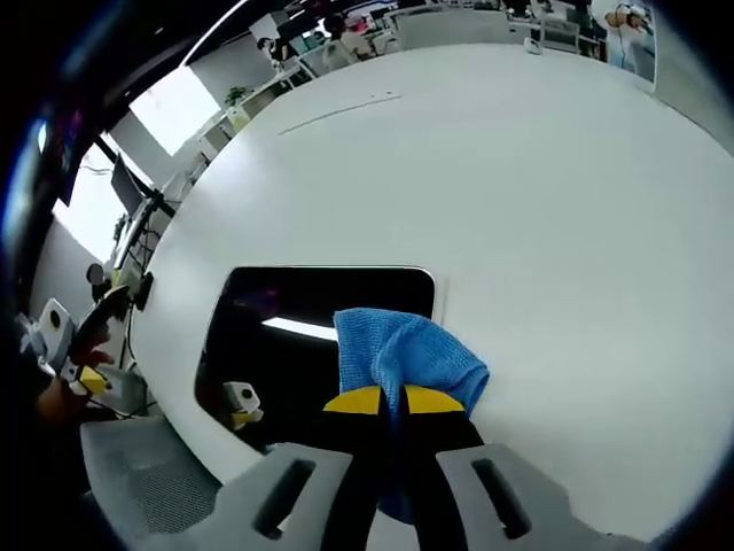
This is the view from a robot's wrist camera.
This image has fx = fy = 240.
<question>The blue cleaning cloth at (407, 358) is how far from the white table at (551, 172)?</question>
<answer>My estimate is 20.6 centimeters.</answer>
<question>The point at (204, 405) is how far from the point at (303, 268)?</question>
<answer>My estimate is 18.0 centimeters.</answer>
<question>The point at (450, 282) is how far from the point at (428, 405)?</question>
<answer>My estimate is 8.6 centimeters.</answer>
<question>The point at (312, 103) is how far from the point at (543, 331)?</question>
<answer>My estimate is 65.9 centimeters.</answer>
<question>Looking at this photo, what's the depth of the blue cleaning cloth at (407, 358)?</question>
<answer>It's 11.3 centimeters away.</answer>
